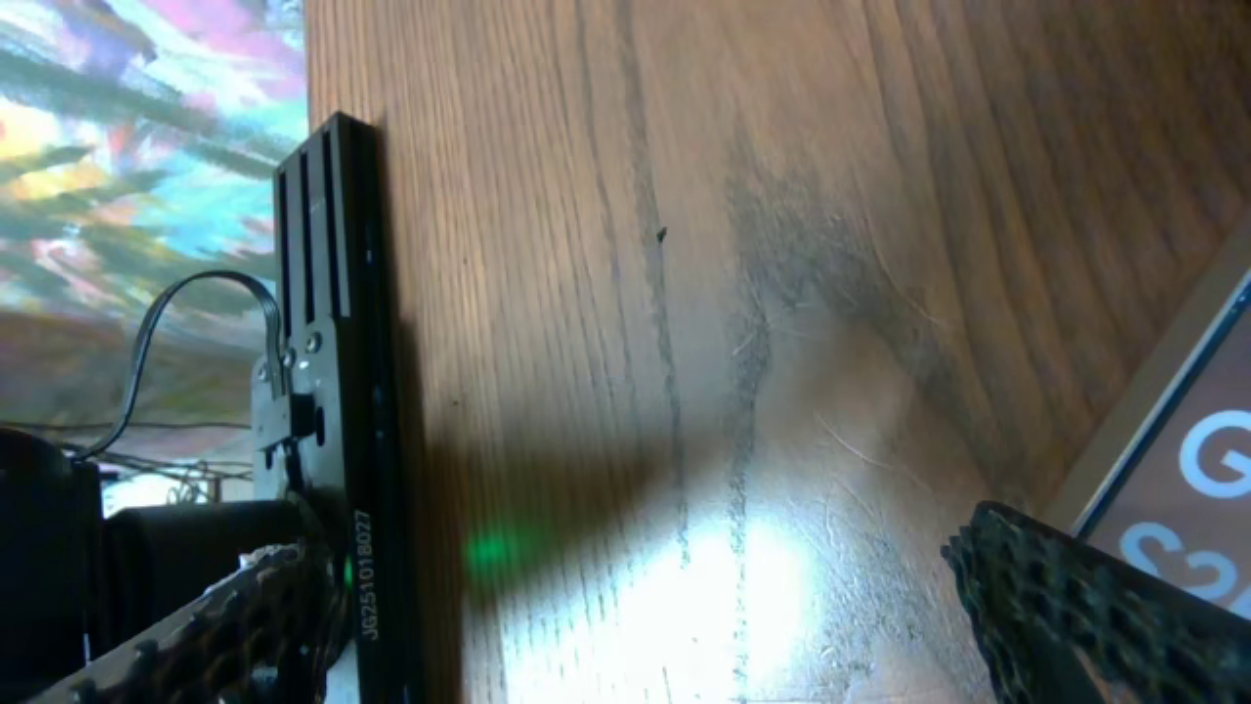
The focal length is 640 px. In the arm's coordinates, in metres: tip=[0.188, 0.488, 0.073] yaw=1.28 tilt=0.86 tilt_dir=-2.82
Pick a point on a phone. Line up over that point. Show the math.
Phone: pixel (1154, 501)
Spot straight below the gripper: (797, 552)
Error right in the image ≈ 0.073 m
Error up in the image ≈ 0.012 m
Image right, in the arm's axes = (cos(yaw), sin(yaw)) = (cos(1.28), sin(1.28)) = (0.287, 0.958)
Image up, in the arm's axes = (-sin(yaw), cos(yaw)) = (-0.958, 0.287)
Move = error right · image right + error up · image up = 0.073 · (0.287, 0.958) + 0.012 · (-0.958, 0.287) = (0.009, 0.073) m
New position = tip + move = (0.188, 0.488) + (0.009, 0.073) = (0.197, 0.561) m
Length of the move = √(0.009² + 0.073²) = 0.074 m
Lined up before moving (within 0.02 m)? 0.074 ≥ 0.02, so no
